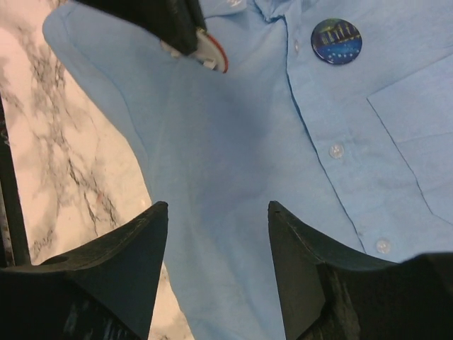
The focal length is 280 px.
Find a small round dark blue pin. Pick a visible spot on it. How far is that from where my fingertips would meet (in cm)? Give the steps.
Where the fingertips would meet: pixel (217, 208), depth ≈ 14.9 cm
Small round dark blue pin: pixel (335, 38), depth ≈ 24.0 cm
Ahead = object depth - fingertip depth = 24.0 - 14.9 = 9.1 cm
Right of the fingertips ≈ 10.0 cm
Down from the fingertips ≈ -13.6 cm
Distance = √(ahead² + right² + down²) = √(9.1² + 10.0² + (-13.6)²) = 19.2 cm
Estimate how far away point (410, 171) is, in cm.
22.6
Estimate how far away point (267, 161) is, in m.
0.236
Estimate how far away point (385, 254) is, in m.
0.230
